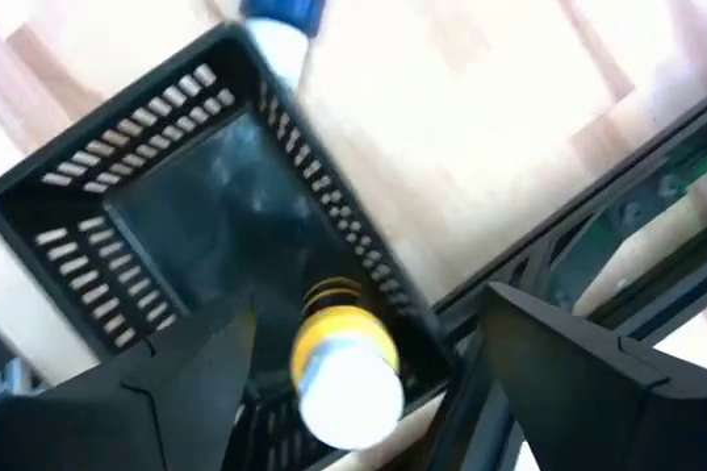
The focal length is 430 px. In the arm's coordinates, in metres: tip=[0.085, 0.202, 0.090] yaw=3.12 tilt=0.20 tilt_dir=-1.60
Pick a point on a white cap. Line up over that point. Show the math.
White cap: pixel (341, 366)
Going straight down, the gripper lands at: (364, 253)
Gap right in the picture ≈ -0.010 m
Gap up in the picture ≈ -0.016 m
Picture right, in the arm's axes = (cos(yaw), sin(yaw)) = (cos(3.12), sin(3.12)) = (-1.000, 0.022)
Picture up, in the arm's axes = (-sin(yaw), cos(yaw)) = (-0.022, -1.000)
Move = gap right × picture right + gap up × picture up = -0.010 × (-1.000, 0.022) + (-0.016) × (-0.022, -1.000) = (0.010, 0.016) m
Target = tip + move = (0.085, 0.202) + (0.010, 0.016) = (0.095, 0.218) m
Length of the move = √(0.010² + 0.016²) = 0.019 m
Lined up already (within 0.02 m)? 0.019 < 0.02, so yes
